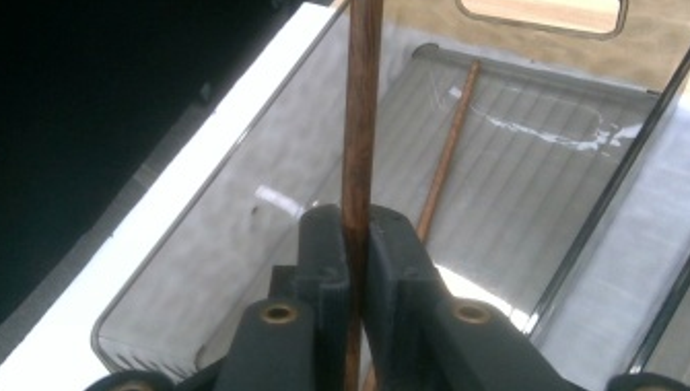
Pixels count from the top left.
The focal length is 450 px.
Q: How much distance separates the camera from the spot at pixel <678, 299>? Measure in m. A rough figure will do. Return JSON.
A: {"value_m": 0.19}
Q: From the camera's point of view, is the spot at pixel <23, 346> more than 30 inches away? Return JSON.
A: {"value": false}
